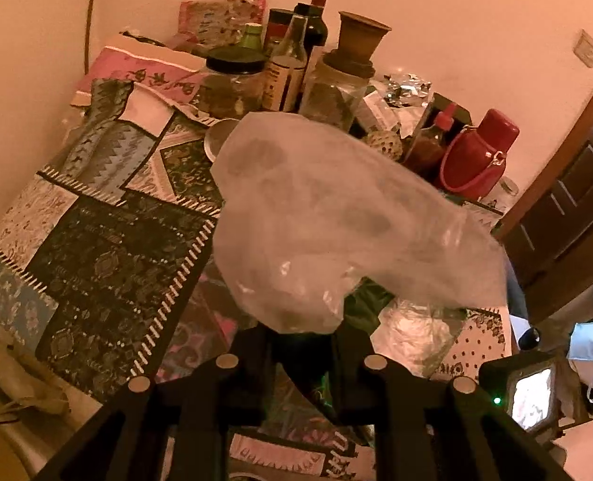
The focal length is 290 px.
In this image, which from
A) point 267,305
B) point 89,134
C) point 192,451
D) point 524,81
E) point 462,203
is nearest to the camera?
point 192,451

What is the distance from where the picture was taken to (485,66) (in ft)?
1.612

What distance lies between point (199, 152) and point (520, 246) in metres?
1.835

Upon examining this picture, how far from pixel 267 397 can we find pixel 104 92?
48.4 cm

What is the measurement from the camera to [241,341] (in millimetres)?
93

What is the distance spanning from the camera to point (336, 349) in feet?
0.284

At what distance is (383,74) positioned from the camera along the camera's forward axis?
1.917 ft

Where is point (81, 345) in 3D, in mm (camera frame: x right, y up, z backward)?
(-211, -104, -214)

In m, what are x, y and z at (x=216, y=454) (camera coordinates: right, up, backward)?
(-0.017, -0.044, -0.047)

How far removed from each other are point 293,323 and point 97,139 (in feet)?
1.380

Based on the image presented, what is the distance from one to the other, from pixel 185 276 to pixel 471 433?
0.950 feet

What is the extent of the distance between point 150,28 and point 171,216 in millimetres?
643

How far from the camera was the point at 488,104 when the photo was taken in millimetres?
561

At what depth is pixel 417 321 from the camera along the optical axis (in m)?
0.118

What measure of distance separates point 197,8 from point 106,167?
484mm

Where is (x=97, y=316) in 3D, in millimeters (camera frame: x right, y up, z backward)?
(-201, -78, -237)

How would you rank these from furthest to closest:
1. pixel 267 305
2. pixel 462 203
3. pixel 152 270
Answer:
1. pixel 462 203
2. pixel 152 270
3. pixel 267 305

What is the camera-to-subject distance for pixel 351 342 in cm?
8.9

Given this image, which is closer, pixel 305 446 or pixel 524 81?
pixel 305 446

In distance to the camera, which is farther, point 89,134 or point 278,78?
point 278,78

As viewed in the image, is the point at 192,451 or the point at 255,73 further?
the point at 255,73

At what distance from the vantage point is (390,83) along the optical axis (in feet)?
1.871

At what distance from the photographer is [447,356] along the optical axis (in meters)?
0.291
